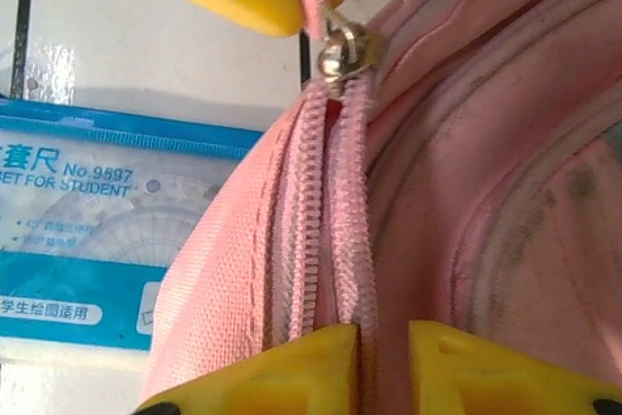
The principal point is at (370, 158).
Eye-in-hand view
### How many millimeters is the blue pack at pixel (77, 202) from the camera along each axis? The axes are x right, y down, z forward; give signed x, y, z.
[-96, 14, 168]

